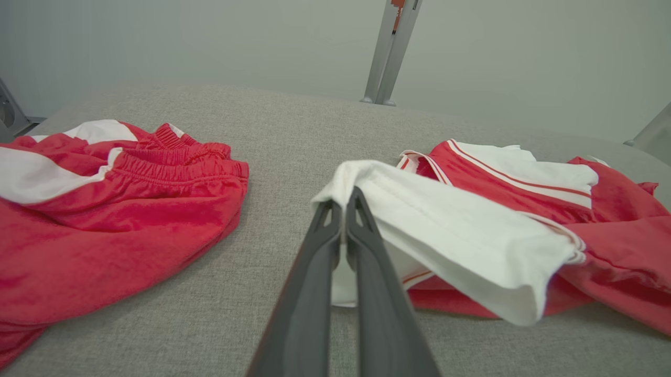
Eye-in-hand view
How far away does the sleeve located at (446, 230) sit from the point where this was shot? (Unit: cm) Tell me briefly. About 10.8 centimeters from the camera.
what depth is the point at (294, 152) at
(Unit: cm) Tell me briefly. 27.8 centimeters or so.
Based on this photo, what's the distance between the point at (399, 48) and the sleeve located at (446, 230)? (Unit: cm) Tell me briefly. Estimated: 65.4 centimeters.
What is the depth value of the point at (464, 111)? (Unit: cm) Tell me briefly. Approximately 77.6 centimeters.
